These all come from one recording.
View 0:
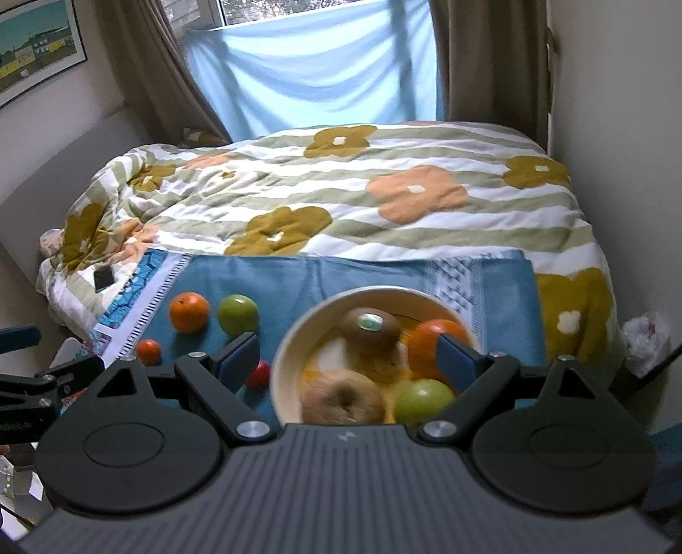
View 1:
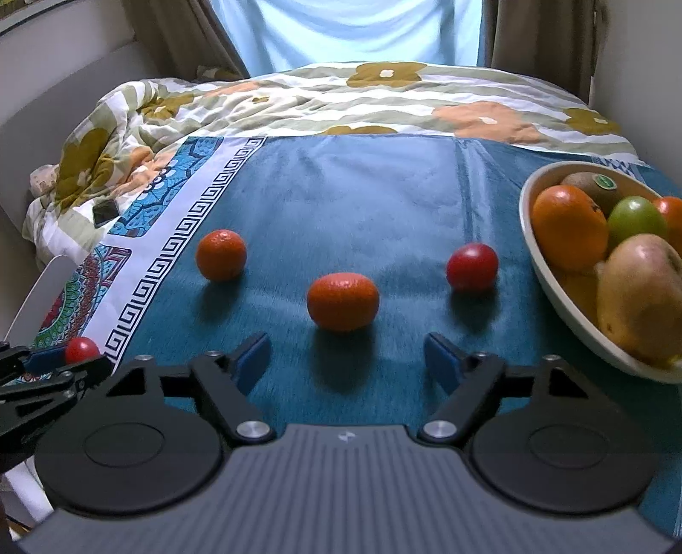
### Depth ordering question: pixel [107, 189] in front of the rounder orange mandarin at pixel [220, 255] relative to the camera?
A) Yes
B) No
B) No

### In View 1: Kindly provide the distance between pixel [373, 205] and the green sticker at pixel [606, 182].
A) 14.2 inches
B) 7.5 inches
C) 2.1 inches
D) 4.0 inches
B) 7.5 inches

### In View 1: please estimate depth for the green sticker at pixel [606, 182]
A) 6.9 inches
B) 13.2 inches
A) 6.9 inches

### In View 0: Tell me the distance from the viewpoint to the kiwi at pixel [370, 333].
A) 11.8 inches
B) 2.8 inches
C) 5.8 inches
A) 11.8 inches

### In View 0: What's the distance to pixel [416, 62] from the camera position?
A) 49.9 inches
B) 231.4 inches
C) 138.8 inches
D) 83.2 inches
A) 49.9 inches

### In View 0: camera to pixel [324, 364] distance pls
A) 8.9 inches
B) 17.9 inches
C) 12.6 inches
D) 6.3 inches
C) 12.6 inches

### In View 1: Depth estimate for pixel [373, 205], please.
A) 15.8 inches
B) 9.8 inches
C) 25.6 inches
B) 9.8 inches

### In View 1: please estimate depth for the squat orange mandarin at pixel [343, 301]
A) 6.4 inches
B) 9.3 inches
A) 6.4 inches

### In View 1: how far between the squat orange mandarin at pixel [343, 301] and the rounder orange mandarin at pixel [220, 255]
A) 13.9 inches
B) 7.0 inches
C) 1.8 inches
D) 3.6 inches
D) 3.6 inches

